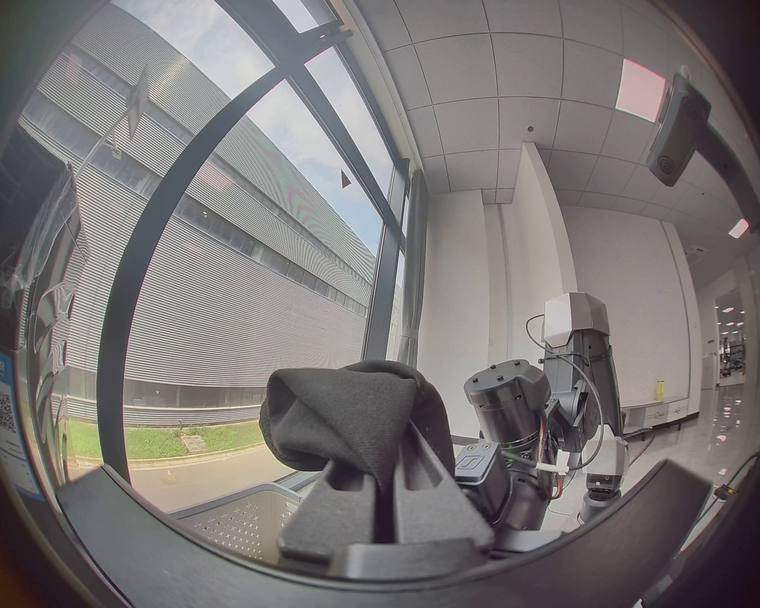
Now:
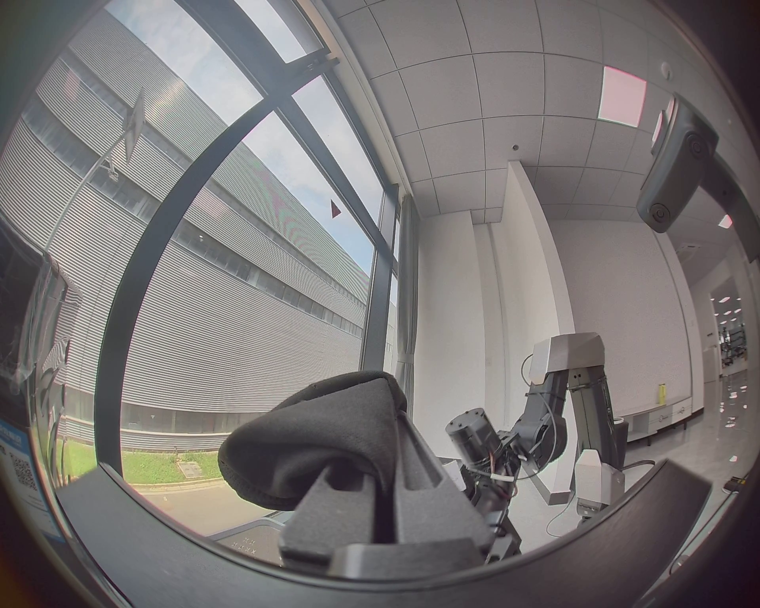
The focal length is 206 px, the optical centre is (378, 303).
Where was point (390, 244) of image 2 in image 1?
[399, 219]
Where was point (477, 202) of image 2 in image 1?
[489, 182]
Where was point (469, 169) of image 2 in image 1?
[482, 147]
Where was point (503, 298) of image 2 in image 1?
[509, 279]
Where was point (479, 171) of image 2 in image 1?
[492, 150]
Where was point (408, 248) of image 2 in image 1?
[416, 225]
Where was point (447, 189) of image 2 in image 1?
[458, 166]
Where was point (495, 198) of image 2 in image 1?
[507, 179]
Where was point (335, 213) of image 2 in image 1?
[345, 183]
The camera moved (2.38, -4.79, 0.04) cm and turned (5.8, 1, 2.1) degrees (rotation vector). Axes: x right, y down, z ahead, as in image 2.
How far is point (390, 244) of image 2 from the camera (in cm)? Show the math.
Match in image 1: (399, 219)
Lens distortion: small
Without the rotation = (399, 219) rotated by (-5.8, -1, -2.1) degrees = (392, 242)
Disparity in x = 392 − 390 = 2 px, too small to triangulate
Depth ≈ 190.8 cm
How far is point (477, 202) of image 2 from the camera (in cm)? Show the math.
Match in image 1: (489, 182)
Lens distortion: too large to triangulate
Depth ≈ 226.9 cm
